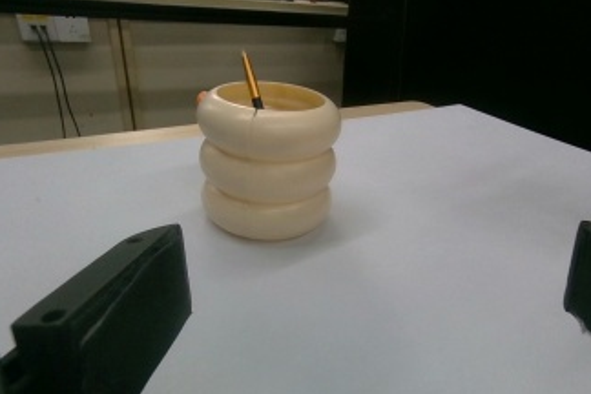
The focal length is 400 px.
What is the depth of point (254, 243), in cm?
29.6
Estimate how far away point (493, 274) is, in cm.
29.7
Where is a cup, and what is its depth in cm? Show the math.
Position in the image: (267, 165)
Edges: (199, 161), (334, 161)
Size in pixels = 334 - 199 = 135 px
Real size ≈ 9.7 cm
Distance from the camera = focal length * real size / size in pixels = 400 * 9.7 / 135 = 28.7 cm
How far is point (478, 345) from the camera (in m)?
0.23
